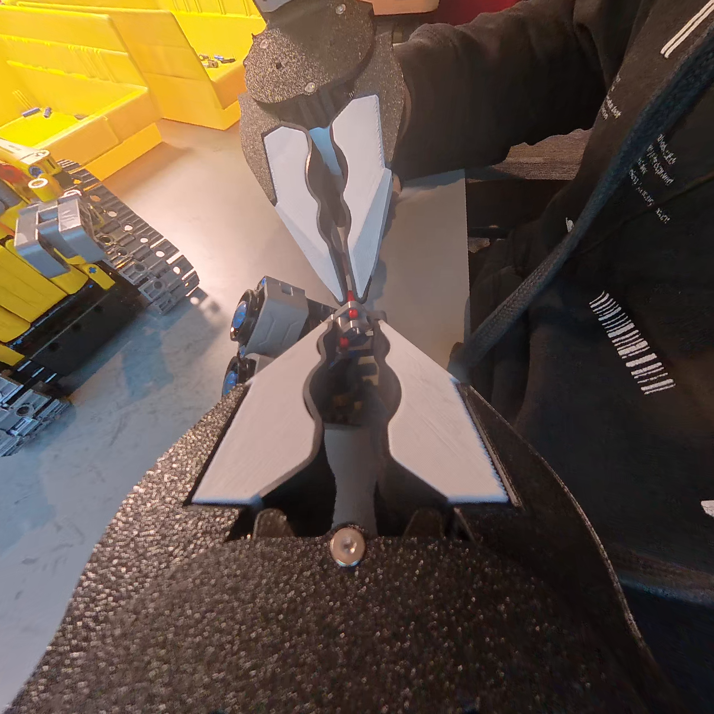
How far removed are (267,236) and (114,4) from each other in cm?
50.8

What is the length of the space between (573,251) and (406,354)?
118 millimetres

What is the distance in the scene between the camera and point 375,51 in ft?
0.501

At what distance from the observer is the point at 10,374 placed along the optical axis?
0.170 meters

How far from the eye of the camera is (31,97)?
429 millimetres

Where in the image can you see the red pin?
(350,312)

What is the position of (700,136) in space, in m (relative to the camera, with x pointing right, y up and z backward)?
(0.122, 0.078, -0.106)

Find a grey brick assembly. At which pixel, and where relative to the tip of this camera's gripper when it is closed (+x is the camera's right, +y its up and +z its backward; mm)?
(276, 322), offset (-43, 4, -6)

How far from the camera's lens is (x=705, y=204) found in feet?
0.351

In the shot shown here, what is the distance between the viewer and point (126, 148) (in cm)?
33.6

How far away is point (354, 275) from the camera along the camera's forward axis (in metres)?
0.148

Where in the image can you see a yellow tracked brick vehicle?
(46, 278)

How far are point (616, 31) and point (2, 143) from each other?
371 mm

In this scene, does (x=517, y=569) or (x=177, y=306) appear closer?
(x=517, y=569)

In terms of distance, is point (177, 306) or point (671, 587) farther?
point (177, 306)

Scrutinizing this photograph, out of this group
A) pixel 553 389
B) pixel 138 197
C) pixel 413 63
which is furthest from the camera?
pixel 138 197

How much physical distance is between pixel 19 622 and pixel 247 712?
196 mm

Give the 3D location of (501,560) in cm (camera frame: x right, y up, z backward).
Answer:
(2.4, -3.4, -5.1)

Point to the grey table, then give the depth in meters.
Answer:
(116,405), 0.194 meters

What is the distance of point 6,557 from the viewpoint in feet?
0.506

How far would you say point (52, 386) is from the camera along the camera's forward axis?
0.619 ft
